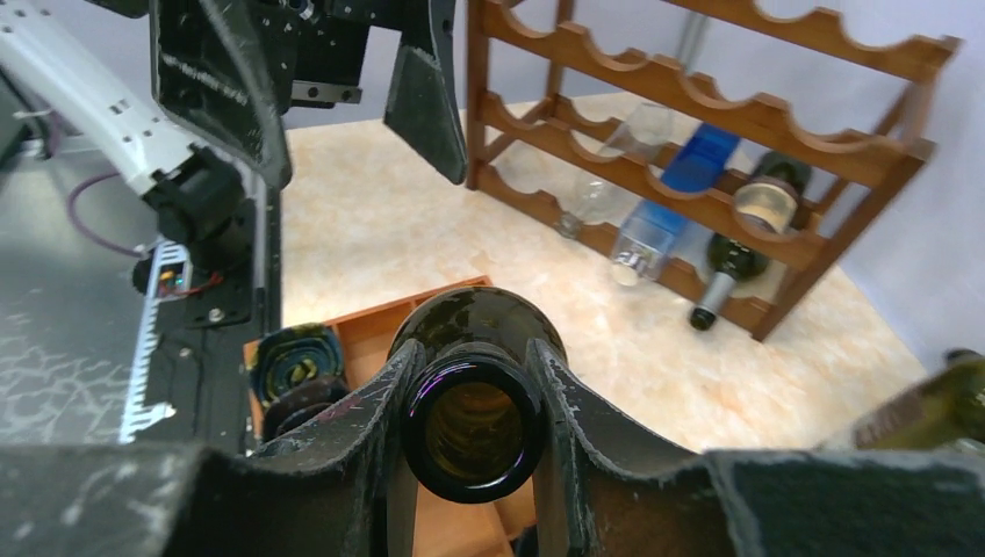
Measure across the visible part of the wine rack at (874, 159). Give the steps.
True size ≈ 43.4 cm
Edge pixels: (467, 101), (893, 197)
Size in pixels = √((893 − 467)² + (197 − 101)²) = 437 px
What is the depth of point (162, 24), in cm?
19.9
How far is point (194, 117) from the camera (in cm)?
21.6
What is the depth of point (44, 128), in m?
0.72
